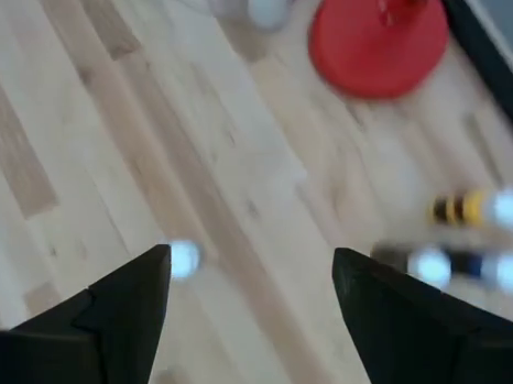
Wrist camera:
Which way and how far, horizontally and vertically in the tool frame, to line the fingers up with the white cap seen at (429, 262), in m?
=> To line the gripper up with the white cap seen at (429, 262) in its own frame, it should move 0.165 m to the right and 0.099 m down.
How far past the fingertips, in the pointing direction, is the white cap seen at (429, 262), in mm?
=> For the fingertips to be even with the white cap seen at (429, 262), the arm must advance 166 mm.
